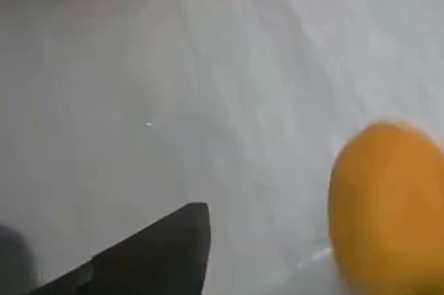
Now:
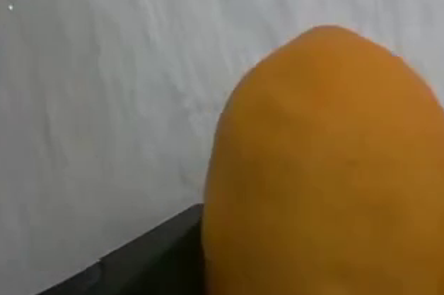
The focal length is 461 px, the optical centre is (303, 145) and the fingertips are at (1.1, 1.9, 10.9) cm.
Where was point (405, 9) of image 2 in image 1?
[434, 102]
